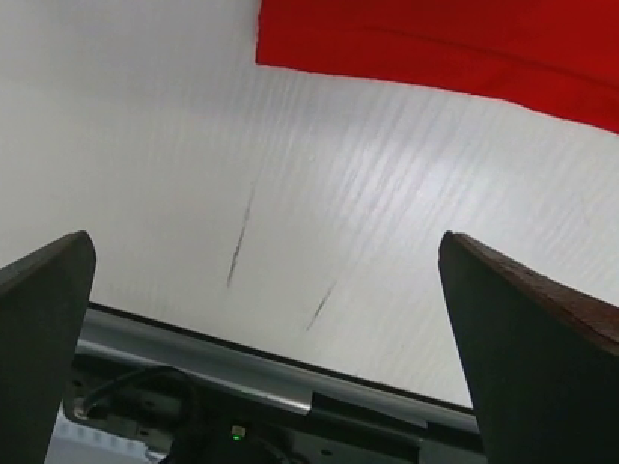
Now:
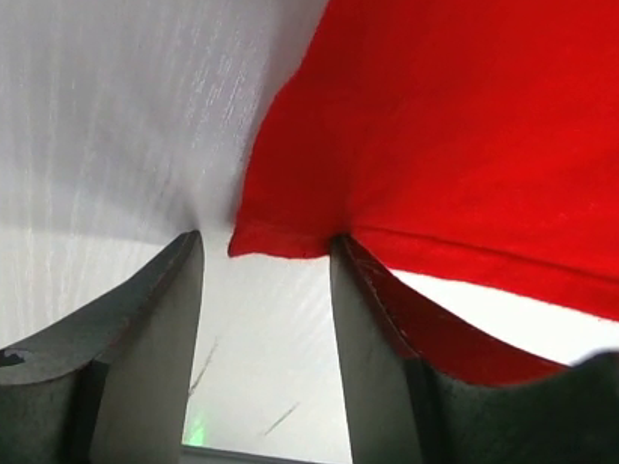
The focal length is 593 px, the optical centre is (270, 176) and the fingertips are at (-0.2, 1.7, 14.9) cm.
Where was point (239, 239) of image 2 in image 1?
[261, 39]
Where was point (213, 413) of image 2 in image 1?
[256, 298]
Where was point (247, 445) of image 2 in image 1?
[293, 344]
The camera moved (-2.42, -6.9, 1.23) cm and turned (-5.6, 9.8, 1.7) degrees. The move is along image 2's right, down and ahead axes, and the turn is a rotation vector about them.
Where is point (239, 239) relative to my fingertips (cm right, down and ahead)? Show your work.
Match in image 1: (261, 39)
Lens distortion: small
Corrected for the turn = (261, 39) rotated by (5.6, -9.8, -1.7) degrees = (151, -25)
Disparity in y = -25 − 239 = -264 px
Pixels from centre = -25 − 176 = -201 px
Depth = (focal length × move down − pixels from centre × move ahead) / disparity = (593 × (-6.9) − (-201) × 1.23) / (-264) = (-4091.7 − (-247.23)) / (-264) = -3844.47 / (-264) = 14.6 cm
Right of the camera = (x − centre x) × depth / focal length = (239 − 270) × 14.6 / 593 = -0.8 cm
Down from the camera = (y − centre y) × depth / focal length = (239 − 176) × 14.6 / 593 = 1.6 cm
From the fingertips = (right, down, depth) − fingertips = (-0.8, 1.6, 14.6) − (-0.2, 1.7, 14.9) = (-0.6, -0.1, -0.3) cm
Between the fingers? yes
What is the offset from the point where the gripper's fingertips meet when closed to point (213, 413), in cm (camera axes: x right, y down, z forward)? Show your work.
Match in image 1: (256, 298)
Lens distortion: small
Corrected for the turn = (256, 298) rotated by (5.6, -9.8, -1.7) degrees = (157, 242)
Disparity in y = 242 − 413 = -171 px
Pixels from centre = 242 − 176 = 66 px
Depth = (focal length × move down − pixels from centre × move ahead) / disparity = (593 × (-6.9) − 66 × 1.23) / (-171) = (-4091.7 − 81.18) / (-171) = -4172.88 / (-171) = 24.4 cm
Right of the camera = (x − centre x) × depth / focal length = (213 − 270) × 24.4 / 593 = -2.3 cm
Down from the camera = (y − centre y) × depth / focal length = (413 − 176) × 24.4 / 593 = 9.8 cm
From the fingertips = (right, down, depth) − fingertips = (-2.3, 9.8, 24.4) − (-0.2, 1.7, 14.9) = (-2.1, 8.1, 9.5) cm
Between the fingers? no
